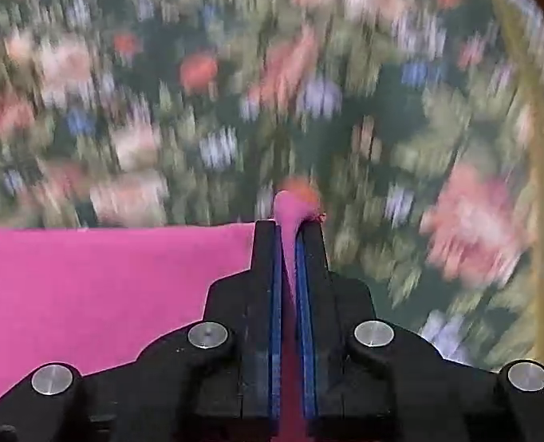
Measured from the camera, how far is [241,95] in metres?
0.31

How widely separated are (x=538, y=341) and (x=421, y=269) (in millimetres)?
66

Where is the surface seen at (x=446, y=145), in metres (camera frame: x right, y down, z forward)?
(0.093, -0.038, 0.250)

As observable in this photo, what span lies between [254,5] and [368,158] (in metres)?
0.18

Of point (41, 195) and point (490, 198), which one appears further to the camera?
point (41, 195)

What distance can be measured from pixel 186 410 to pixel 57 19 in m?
0.43

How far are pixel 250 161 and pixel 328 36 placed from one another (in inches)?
3.73

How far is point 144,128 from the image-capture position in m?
0.33

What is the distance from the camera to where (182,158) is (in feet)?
0.94

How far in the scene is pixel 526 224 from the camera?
220 millimetres

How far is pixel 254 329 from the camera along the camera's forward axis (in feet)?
0.29

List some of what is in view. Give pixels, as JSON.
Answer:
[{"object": "pink pants", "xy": [15, 307]}]

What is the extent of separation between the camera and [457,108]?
257mm

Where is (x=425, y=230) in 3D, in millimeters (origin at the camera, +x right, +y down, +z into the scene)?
(74, 6, 233)

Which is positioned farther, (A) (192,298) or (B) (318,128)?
(B) (318,128)

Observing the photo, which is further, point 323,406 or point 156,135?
point 156,135

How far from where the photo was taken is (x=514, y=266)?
8.33 inches

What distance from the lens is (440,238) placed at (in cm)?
22.9
